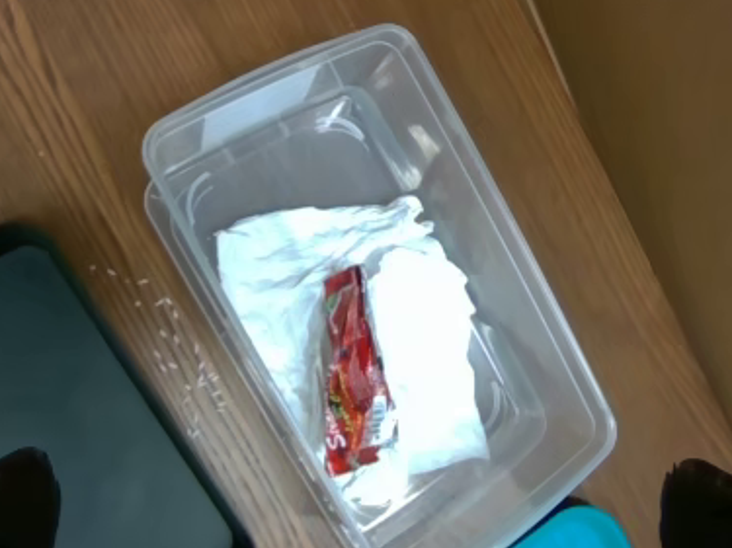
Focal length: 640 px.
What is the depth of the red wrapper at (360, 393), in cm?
42.1
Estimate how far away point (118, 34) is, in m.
0.440
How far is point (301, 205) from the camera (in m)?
0.466
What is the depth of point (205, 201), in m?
0.445
